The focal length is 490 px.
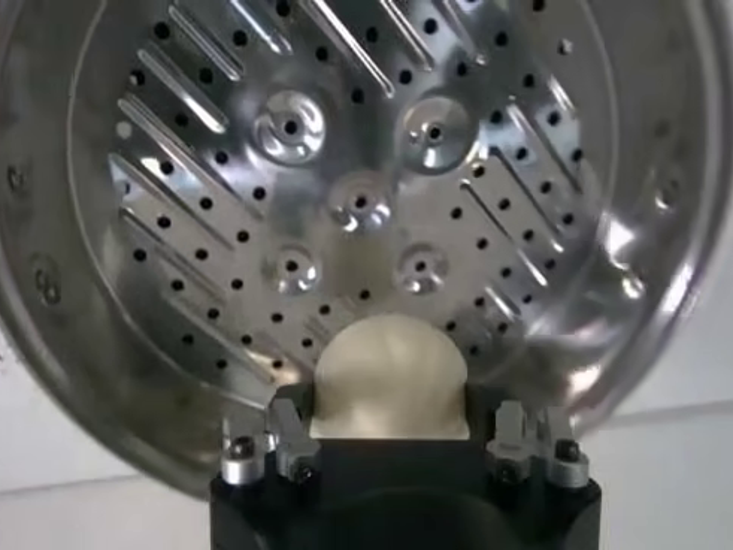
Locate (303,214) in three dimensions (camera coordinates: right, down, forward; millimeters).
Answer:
(-32, -31, 251)

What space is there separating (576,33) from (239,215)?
182 millimetres

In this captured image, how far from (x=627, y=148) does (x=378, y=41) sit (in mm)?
133

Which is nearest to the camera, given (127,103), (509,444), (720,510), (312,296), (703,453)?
(509,444)

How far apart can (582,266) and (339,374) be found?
0.486 ft

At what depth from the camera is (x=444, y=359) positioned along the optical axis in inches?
9.25

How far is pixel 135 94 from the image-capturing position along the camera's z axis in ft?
0.718

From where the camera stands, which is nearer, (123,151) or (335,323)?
(123,151)

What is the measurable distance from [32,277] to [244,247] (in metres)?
0.094

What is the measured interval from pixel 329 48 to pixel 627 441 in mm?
511

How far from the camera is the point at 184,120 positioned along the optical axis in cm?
23.0

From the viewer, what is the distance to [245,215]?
247 millimetres

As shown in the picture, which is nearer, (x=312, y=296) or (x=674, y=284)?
(x=674, y=284)

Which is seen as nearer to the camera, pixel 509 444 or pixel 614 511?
pixel 509 444

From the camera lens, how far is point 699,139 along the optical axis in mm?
202

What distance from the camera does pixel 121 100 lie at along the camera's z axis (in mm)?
218

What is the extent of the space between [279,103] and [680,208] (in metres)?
0.190

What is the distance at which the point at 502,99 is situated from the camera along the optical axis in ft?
0.782

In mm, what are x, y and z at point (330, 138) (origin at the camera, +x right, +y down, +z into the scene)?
(-17, -66, 237)

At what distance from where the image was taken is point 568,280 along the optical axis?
0.277 m

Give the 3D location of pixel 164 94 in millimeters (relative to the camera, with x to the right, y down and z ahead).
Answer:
(-92, -82, 221)

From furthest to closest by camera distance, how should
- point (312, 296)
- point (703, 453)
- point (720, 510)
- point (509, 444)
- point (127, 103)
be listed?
point (703, 453) → point (720, 510) → point (312, 296) → point (127, 103) → point (509, 444)

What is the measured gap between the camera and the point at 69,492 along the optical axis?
483 mm
